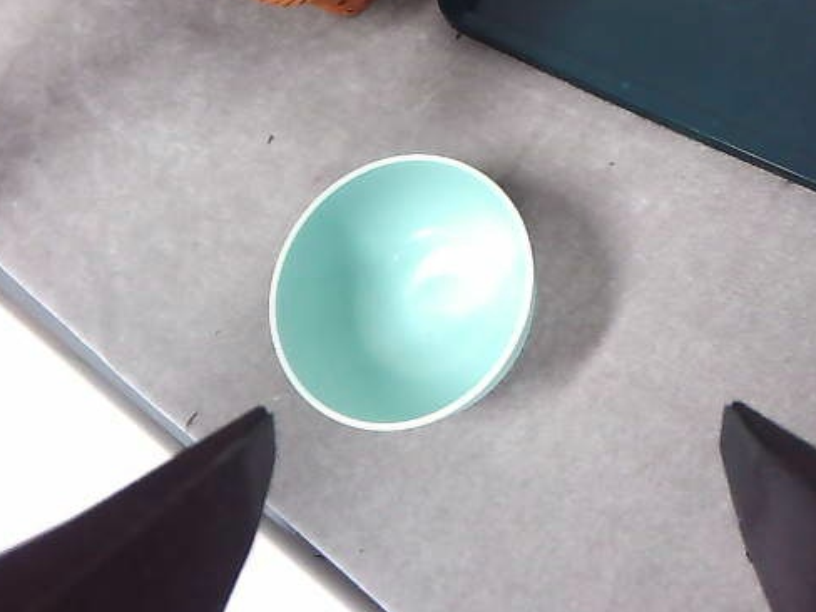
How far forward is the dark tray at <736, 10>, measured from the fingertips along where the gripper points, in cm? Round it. Approximately 28cm.
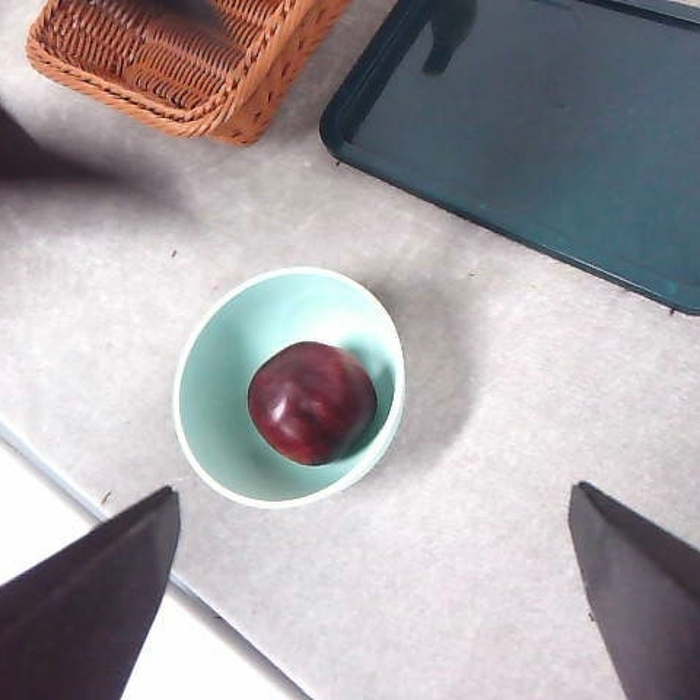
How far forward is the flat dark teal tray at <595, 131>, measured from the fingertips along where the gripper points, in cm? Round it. Approximately 28cm.
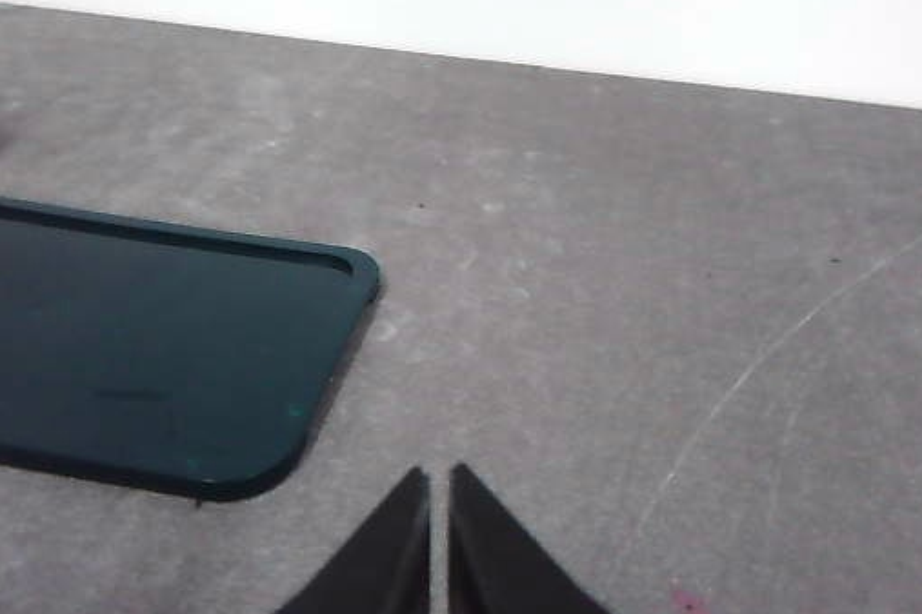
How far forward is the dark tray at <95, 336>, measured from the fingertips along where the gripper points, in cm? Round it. Approximately 20cm.
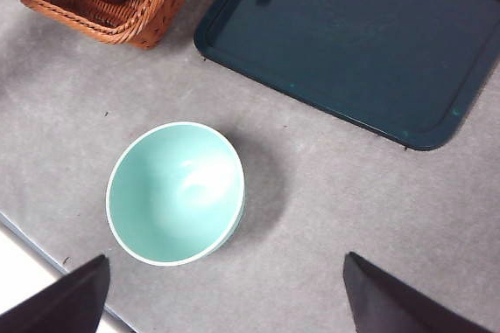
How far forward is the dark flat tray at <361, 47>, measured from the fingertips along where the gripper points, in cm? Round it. Approximately 27cm.
